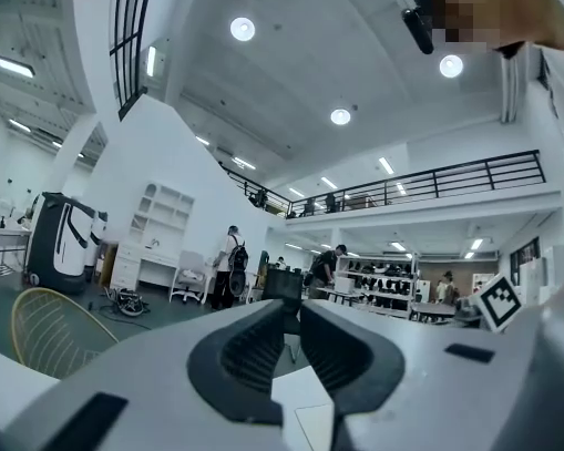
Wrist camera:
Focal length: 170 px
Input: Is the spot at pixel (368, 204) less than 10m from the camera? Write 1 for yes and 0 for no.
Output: 1
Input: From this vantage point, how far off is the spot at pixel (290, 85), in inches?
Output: 163.2in
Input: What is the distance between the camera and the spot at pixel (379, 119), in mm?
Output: 4214mm
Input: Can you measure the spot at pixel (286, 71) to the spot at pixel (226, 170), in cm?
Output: 371.3cm
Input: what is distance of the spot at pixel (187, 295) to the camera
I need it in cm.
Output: 275.4cm
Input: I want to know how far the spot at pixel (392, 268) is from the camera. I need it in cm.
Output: 345.6cm
